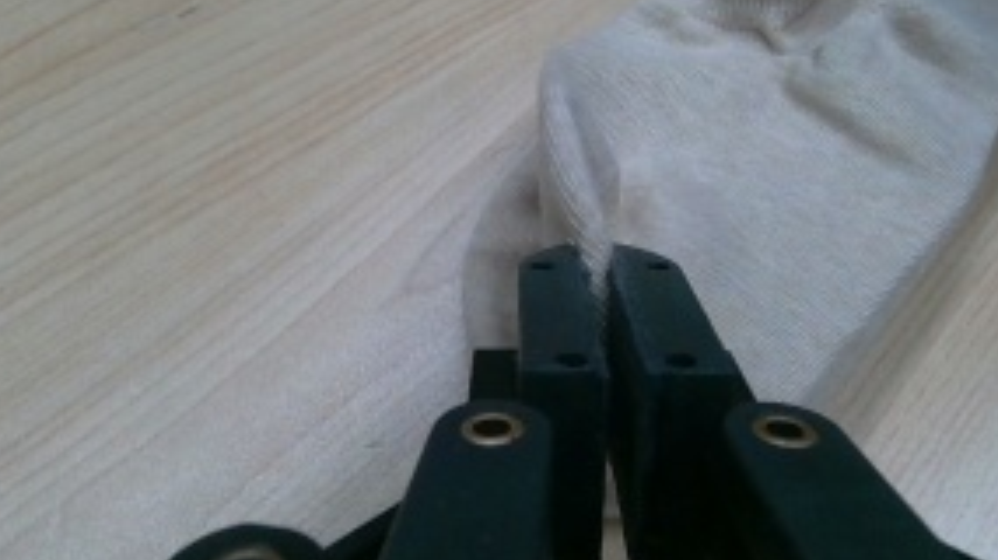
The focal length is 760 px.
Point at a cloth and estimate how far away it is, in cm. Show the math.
Pixel: (772, 117)
Opposite edges: (565, 45), (962, 213)
Size in the image = √((962 − 565)² + (213 − 45)²) = 431 px
Physical size ≈ 9.2 cm
Distance from the camera = focal length × physical size / size in the image = 760 × 9.2 / 431 = 16.2 cm
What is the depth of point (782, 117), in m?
0.170
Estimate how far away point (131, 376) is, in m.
0.147
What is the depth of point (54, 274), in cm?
15.8
